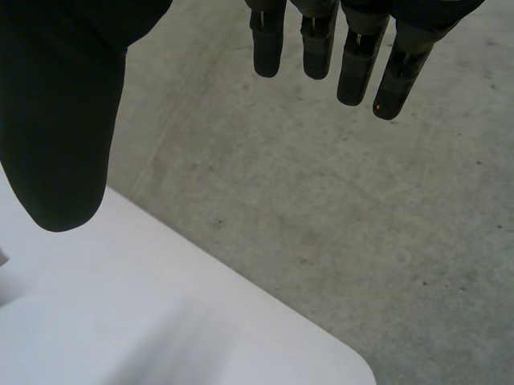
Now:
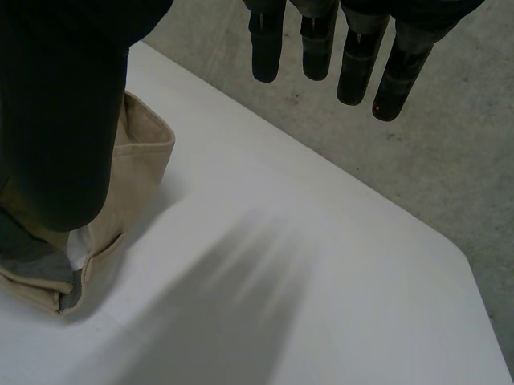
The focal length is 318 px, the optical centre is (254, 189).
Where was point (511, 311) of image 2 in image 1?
out of view
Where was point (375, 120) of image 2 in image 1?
[290, 247]
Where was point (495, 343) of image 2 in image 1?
out of view
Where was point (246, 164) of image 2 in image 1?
[173, 311]
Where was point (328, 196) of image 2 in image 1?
[251, 334]
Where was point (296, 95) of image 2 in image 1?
[220, 221]
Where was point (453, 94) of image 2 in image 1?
[350, 229]
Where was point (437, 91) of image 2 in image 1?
[338, 226]
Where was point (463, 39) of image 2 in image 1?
[354, 189]
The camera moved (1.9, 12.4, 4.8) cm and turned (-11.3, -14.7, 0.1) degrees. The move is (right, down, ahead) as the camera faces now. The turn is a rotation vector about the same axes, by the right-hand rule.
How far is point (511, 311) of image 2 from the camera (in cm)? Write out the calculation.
In image 1: out of view, so can't triangulate
Depth: about 61.7 cm
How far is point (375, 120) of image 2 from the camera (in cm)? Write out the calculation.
In image 1: (290, 247)
Lens distortion: small
With the camera's turn undone = (290, 247) rotated by (11.3, 14.7, -0.1) degrees = (376, 185)
Parallax in y = 185 - 120 = 65 px
Pixels from centre = 185 - 189 = -4 px
Depth = (focal length * move down - pixels from centre * move ahead) / parallax = (318 * 12.4 - (-4) * 4.8) / 65 = (3943.2 - (-19.2)) / 65 = 3962.4 / 65 = 61.0 cm
